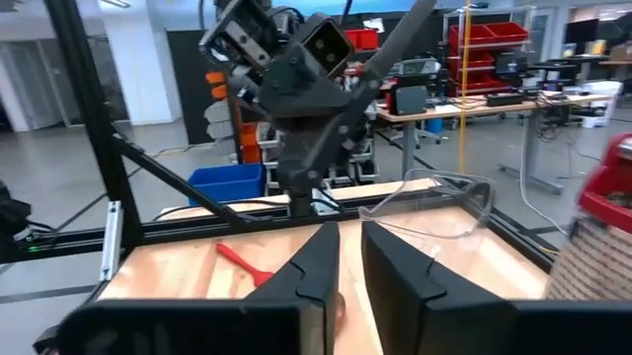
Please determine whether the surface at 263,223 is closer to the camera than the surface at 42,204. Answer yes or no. yes
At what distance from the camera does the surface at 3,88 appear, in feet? approximately 16.3 feet
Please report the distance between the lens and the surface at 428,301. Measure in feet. approximately 0.2 feet
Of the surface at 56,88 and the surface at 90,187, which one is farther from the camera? the surface at 56,88
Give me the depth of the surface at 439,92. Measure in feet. approximately 8.9 feet
